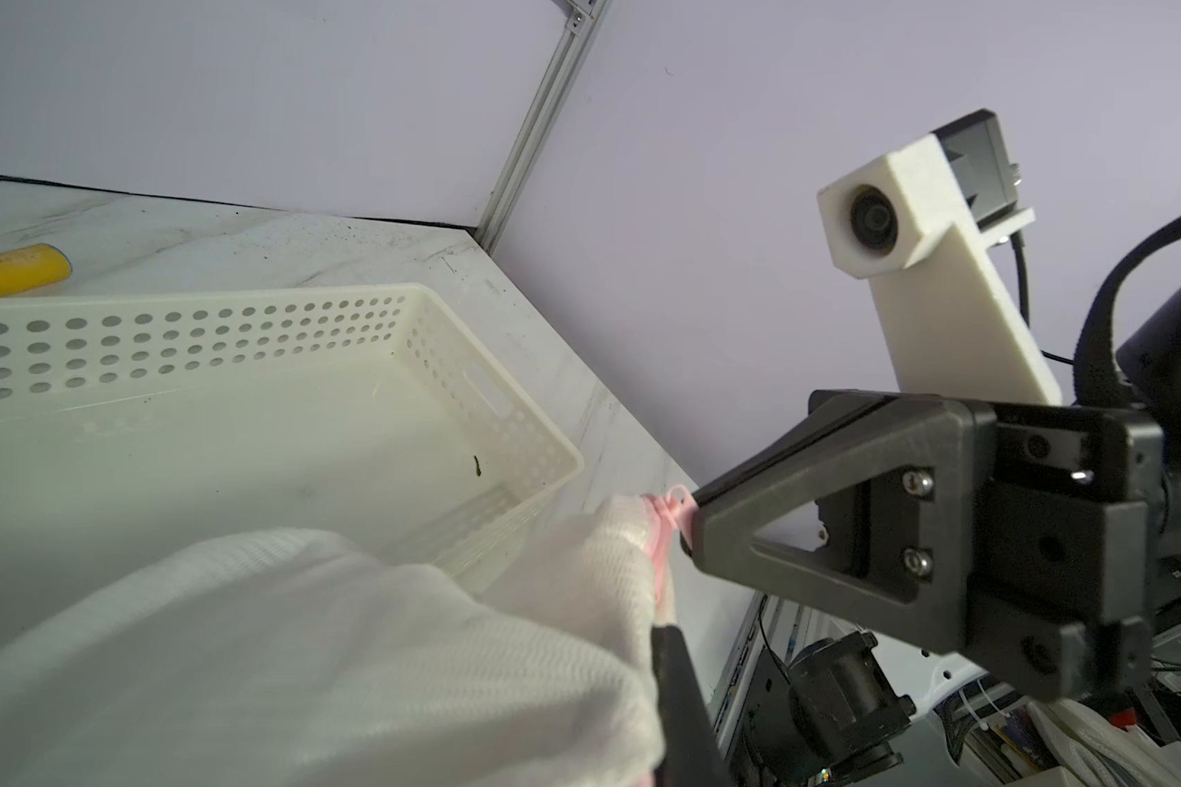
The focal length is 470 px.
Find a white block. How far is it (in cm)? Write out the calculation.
Position in the image: (952, 280)
Opposite edges: (888, 154), (1019, 401)
Span in pixels = √((1019 − 888)² + (401 − 154)²) = 280 px
Physical span ≈ 7.9 cm
Depth = focal length × physical span ÷ span in pixels = 470 × 7.9 ÷ 280 = 13.3 cm
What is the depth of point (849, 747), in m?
0.34
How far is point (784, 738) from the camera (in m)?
0.39
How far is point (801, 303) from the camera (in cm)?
64.9
